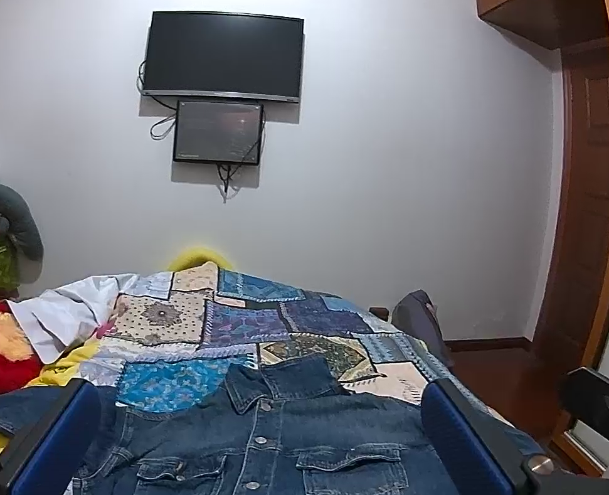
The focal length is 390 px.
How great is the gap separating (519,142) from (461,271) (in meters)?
0.906

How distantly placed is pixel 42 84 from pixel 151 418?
1.846m

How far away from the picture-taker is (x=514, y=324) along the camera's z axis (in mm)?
2315

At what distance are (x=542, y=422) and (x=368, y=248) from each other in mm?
1293

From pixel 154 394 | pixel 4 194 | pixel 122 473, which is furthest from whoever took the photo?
pixel 4 194

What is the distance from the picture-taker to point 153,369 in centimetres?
67.4

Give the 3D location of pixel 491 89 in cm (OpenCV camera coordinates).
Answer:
(114.0, -95.2, 198.8)

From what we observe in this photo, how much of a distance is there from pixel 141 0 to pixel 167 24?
0.254 metres

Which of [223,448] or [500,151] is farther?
[500,151]

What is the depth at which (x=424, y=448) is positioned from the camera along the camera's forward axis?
0.466 metres

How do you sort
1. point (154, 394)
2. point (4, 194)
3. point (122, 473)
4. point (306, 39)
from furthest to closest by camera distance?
point (306, 39)
point (4, 194)
point (154, 394)
point (122, 473)

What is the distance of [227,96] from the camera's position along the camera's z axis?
167.5 centimetres

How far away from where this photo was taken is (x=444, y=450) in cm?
9.4

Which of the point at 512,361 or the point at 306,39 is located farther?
the point at 512,361

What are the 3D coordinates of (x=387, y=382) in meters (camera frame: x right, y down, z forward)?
(0.163, 0.253, 0.693)

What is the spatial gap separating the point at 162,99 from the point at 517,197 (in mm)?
2103

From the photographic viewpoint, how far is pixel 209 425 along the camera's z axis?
1.867ft

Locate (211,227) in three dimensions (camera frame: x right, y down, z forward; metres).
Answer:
(-0.453, -0.101, 1.844)

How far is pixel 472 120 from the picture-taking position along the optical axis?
1997 millimetres

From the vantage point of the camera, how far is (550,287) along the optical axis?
2157mm

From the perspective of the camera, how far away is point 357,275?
2.031 meters

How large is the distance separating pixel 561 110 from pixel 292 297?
2274 mm

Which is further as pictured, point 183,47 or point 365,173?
point 365,173
